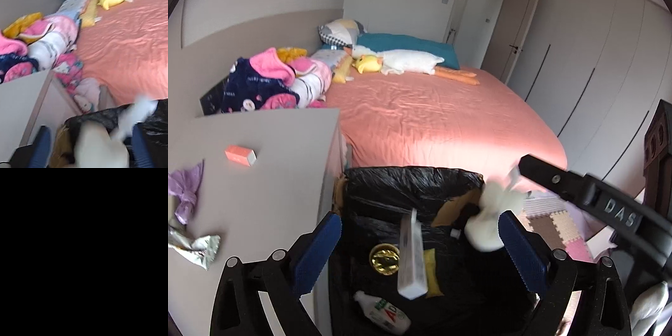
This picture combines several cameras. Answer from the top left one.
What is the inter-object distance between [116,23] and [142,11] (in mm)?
192

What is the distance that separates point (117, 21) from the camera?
115.4 cm

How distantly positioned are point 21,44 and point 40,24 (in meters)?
0.289

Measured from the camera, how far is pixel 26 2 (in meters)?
1.243

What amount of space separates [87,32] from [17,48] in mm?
609

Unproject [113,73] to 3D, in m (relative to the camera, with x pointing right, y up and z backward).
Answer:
(0.125, 0.044, -0.820)

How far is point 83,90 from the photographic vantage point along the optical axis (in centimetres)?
77.1

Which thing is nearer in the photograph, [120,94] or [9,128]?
[9,128]

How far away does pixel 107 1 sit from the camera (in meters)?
1.341

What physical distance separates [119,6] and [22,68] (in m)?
0.966

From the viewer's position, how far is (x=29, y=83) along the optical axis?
0.458 meters

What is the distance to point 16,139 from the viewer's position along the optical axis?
1.092 feet

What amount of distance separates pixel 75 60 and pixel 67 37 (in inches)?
8.01

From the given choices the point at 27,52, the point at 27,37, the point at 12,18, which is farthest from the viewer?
the point at 12,18

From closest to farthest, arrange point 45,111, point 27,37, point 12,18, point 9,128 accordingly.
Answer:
point 9,128
point 45,111
point 27,37
point 12,18

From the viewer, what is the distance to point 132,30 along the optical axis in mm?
1005

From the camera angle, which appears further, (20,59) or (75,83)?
(75,83)

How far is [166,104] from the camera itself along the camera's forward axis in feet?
1.138

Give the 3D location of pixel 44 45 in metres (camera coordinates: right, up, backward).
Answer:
(-0.177, 0.171, -0.853)

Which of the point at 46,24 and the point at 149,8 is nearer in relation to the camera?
the point at 46,24

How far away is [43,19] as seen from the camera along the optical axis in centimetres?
101.5

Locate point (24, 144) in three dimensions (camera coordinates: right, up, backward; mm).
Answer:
(-107, -107, -329)

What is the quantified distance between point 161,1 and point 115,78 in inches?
26.87
